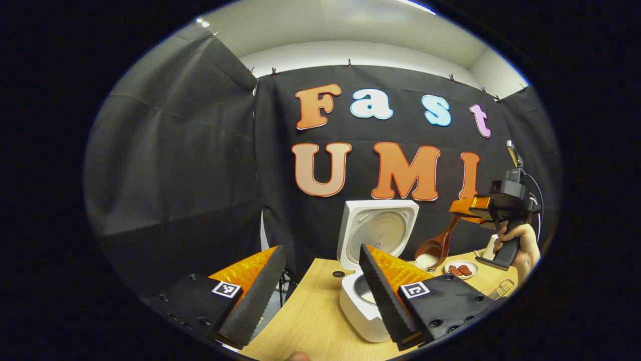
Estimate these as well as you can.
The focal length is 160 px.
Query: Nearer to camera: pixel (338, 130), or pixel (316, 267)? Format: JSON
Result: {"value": "pixel (316, 267)"}
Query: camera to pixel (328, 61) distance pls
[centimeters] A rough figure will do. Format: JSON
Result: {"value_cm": 80}
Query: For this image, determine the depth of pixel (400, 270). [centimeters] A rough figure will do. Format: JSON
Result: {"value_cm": 9}
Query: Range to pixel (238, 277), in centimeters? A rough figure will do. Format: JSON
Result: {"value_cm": 8}
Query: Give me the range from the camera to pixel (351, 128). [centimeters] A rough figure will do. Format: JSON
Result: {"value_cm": 75}
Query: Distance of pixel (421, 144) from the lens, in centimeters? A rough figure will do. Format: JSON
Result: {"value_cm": 66}
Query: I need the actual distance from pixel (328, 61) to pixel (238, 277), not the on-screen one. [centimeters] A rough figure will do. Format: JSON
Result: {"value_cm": 125}
